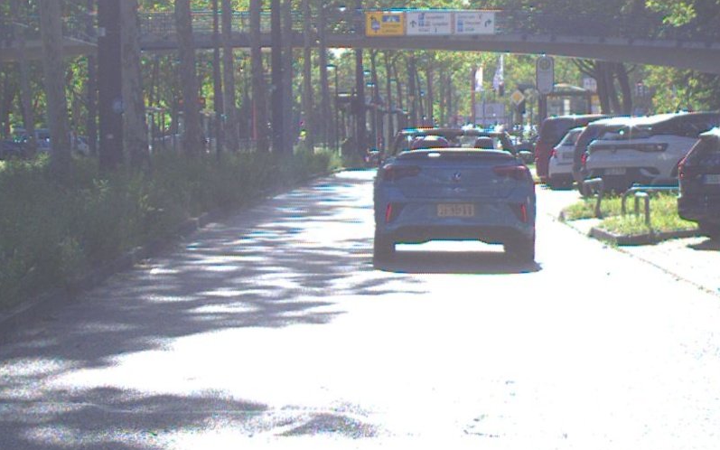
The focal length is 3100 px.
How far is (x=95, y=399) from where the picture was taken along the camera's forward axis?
17.3 meters

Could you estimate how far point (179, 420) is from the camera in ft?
53.2

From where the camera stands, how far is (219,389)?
18.0 m

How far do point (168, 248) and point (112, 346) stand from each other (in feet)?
43.8

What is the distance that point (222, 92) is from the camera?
60843mm

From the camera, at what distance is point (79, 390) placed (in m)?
17.9

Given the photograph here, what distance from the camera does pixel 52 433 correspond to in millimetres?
15481

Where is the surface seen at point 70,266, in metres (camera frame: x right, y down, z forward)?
(-2.28, 0.32, 24.40)

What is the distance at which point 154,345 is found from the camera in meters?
21.3

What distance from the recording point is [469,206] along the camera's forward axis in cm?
3285

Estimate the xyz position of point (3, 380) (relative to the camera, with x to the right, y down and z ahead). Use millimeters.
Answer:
(-2138, 926, 18619)

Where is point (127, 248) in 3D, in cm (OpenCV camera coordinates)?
(-222, 23, 2966)

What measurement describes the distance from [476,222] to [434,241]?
1.61 ft

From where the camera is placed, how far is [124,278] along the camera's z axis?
2836cm
